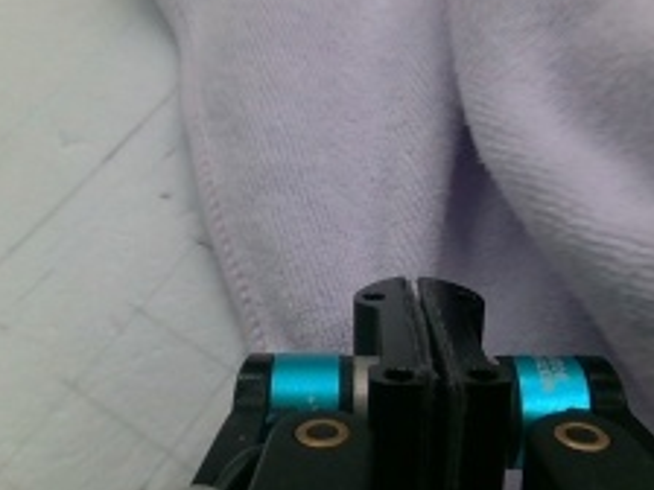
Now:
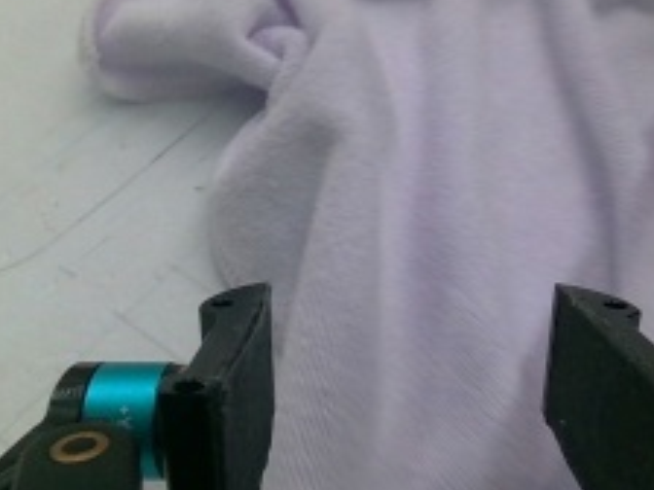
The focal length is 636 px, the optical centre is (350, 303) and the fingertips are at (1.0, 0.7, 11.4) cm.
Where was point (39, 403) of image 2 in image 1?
out of view
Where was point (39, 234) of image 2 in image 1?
out of view
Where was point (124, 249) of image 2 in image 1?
[70, 288]
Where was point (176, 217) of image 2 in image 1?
[138, 238]
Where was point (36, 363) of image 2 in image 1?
out of view
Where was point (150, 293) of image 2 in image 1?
[108, 348]
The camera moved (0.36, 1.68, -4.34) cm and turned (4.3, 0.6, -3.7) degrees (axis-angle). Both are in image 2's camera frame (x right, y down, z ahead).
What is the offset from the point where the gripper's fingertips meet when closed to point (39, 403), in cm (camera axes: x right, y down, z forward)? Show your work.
Match in image 1: out of view, so can't triangulate
Depth ≈ 14.6 cm
Right of the camera = (x - centre x) × depth / focal length = (39 - 350) × 14.6 / 636 = -7.1 cm
Down from the camera = (y - centre y) × depth / focal length = (403 - 303) × 14.6 / 636 = 2.3 cm
From the fingertips = (right, down, depth) - fingertips = (-7.1, 2.3, 14.6) - (1.0, 0.7, 11.4) = (-8.1, 1.6, 3.2) cm
Between the fingers? no
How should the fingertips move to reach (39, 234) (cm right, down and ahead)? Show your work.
Match in image 1: out of view, so can't triangulate
Depth ≈ 16.9 cm
Right of the camera = (x - centre x) × depth / focal length = (39 - 350) × 16.9 / 636 = -8.3 cm
Down from the camera = (y - centre y) × depth / focal length = (234 - 303) × 16.9 / 636 = -1.8 cm
From the fingertips = (right, down, depth) - fingertips = (-8.3, -1.8, 16.9) - (1.0, 0.7, 11.4) = (-9.3, -2.5, 5.5) cm
Between the fingers? no
